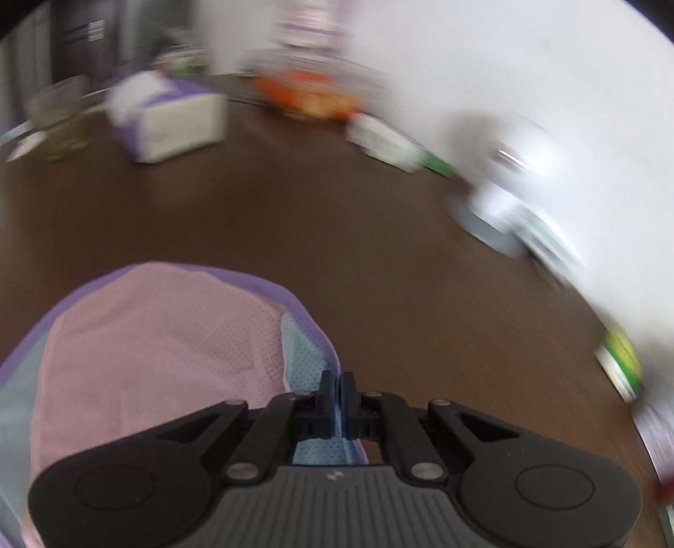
How far away from the viewer does the garment at pixel (160, 337) sit? No need to be exact. -> 167 mm
How far away from the viewer does the point at (584, 248) sit? No need to be exact. -> 281 mm
How far away from the viewer does the point at (234, 329) sit? No need to be exact. -> 181 mm
How far away from the viewer does the point at (116, 108) sit? No need to be exact. -> 247 mm
How far away from the viewer does the point at (272, 264) sit? No need to be exact. -> 221 mm
How far away from the viewer does the point at (209, 491) sit? No need to be exact. -> 47 mm
What's the distance from my viewpoint to the point at (528, 269)? No need to be exact. -> 288 mm
